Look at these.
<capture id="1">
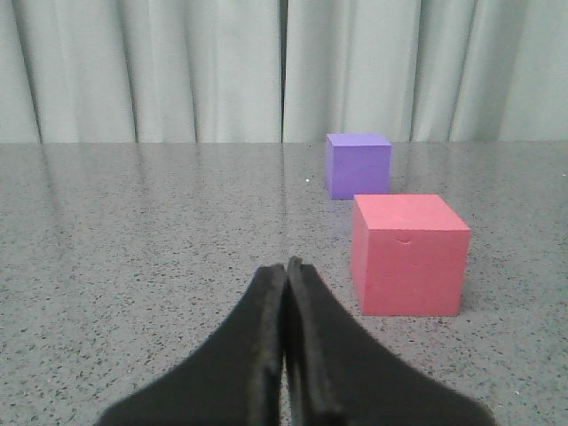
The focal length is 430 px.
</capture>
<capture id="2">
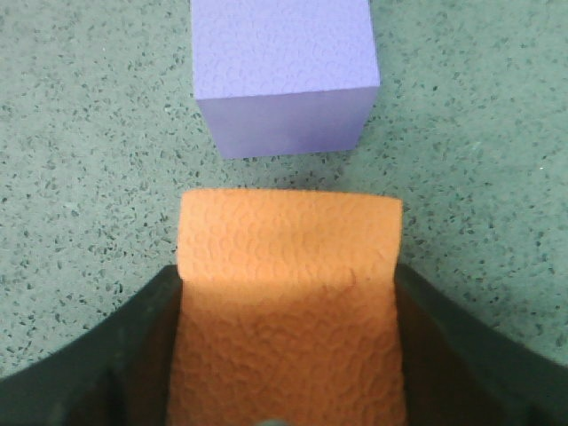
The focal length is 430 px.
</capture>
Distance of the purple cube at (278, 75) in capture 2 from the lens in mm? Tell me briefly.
141 mm from the camera.
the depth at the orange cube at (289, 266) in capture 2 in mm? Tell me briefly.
Looks like 106 mm.
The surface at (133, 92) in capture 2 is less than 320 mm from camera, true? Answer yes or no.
Yes.
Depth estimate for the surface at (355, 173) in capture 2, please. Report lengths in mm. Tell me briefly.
Approximately 194 mm.
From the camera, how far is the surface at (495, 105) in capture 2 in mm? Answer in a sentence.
That's 201 mm.
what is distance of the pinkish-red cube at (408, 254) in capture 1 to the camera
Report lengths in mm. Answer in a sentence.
That's 260 mm.
